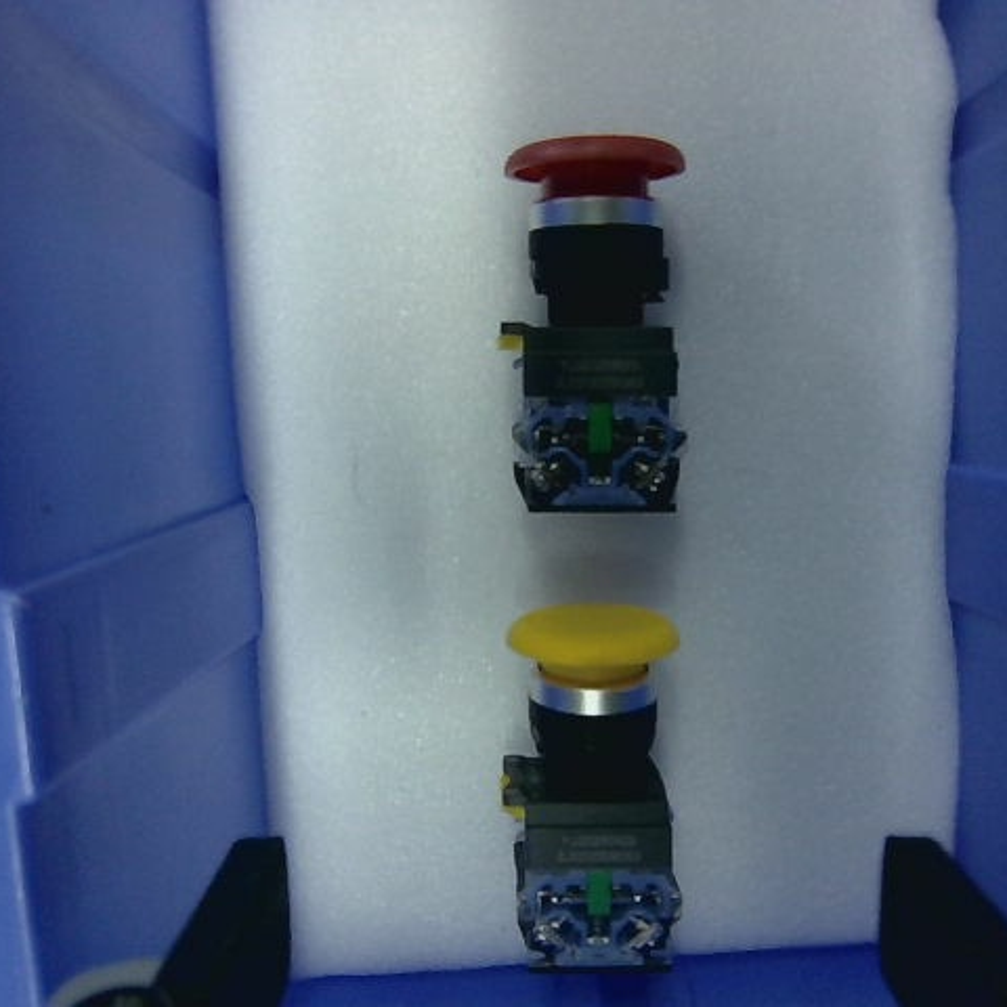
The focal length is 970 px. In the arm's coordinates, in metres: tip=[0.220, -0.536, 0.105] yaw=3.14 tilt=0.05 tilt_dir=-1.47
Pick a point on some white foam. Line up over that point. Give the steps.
White foam: at (374, 116)
Spot straight below the gripper: (577, 755)
Offset right in the image ≈ -0.043 m
Offset up in the image ≈ 0.146 m
Image right, in the arm's axes = (cos(yaw), sin(yaw)) = (cos(3.14), sin(3.14)) = (-1.000, 0.002)
Image up, in the arm's axes = (-sin(yaw), cos(yaw)) = (-0.002, -1.000)
Move = offset right × image right + offset up × image up = -0.043 × (-1.000, 0.002) + 0.146 × (-0.002, -1.000) = (0.043, -0.146) m
Goal = tip + move = (0.220, -0.536) + (0.043, -0.146) = (0.263, -0.682) m
Length of the move = √(0.043² + (-0.146)²) = 0.152 m
Already lined up (within 0.02 m)? 0.152 ≥ 0.02, so no
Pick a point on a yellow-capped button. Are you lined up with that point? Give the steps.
Yellow-capped button: at (584, 645)
Spot straight below the gripper: (577, 755)
Offset right in the image ≈ 0.002 m
Offset up in the image ≈ 0.025 m
Image right, in the arm's axes = (cos(yaw), sin(yaw)) = (cos(3.14), sin(3.14)) = (-1.000, 0.002)
Image up, in the arm's axes = (-sin(yaw), cos(yaw)) = (-0.002, -1.000)
Move = offset right × image right + offset up × image up = 0.002 × (-1.000, 0.002) + 0.025 × (-0.002, -1.000) = (-0.002, -0.025) m
Goal = tip + move = (0.220, -0.536) + (-0.002, -0.025) = (0.218, -0.561) m
Length of the move = √((-0.002)² + (-0.025)²) = 0.025 m
Lined up (within 0.02 m)? 0.025 ≥ 0.02, so no
